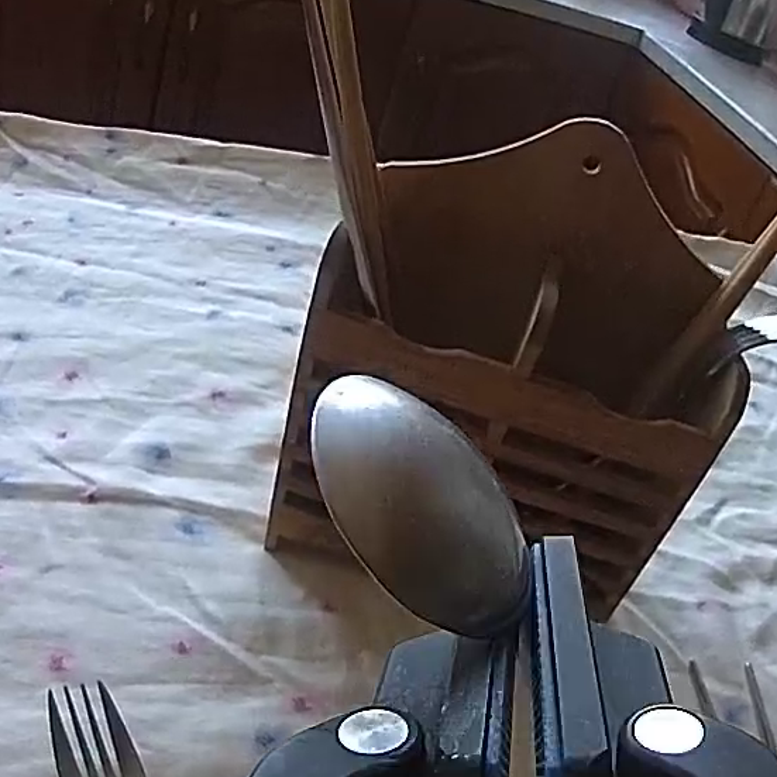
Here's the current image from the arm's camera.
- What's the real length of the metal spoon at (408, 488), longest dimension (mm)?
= 36
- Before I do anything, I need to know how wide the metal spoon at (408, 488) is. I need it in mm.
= 19
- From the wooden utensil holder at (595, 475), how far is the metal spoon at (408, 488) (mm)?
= 208
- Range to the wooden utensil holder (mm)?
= 299
